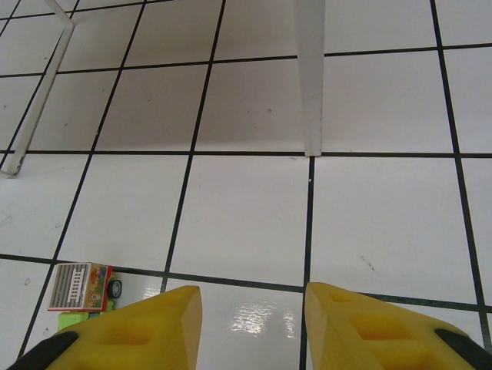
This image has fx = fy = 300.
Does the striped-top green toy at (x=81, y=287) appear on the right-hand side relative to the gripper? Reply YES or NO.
NO
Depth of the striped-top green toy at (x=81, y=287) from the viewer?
7.5 inches
